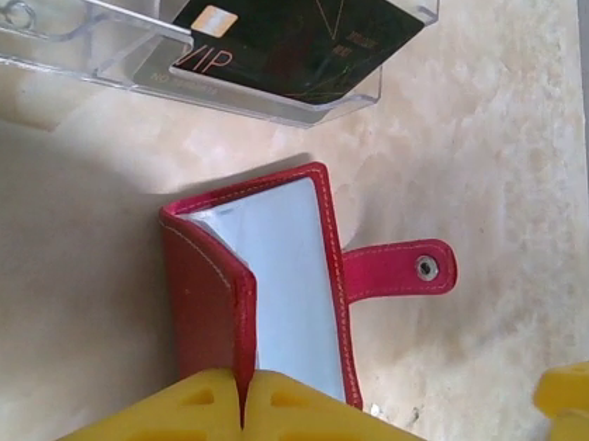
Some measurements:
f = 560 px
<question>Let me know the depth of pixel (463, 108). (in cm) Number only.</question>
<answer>33.6</answer>
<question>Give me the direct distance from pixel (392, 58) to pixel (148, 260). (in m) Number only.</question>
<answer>0.171</answer>
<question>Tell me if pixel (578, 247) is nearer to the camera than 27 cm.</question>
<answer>no</answer>
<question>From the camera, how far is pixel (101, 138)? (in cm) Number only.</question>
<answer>14.4</answer>
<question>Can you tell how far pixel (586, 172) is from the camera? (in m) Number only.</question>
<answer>0.571</answer>
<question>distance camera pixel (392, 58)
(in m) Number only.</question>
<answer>0.271</answer>
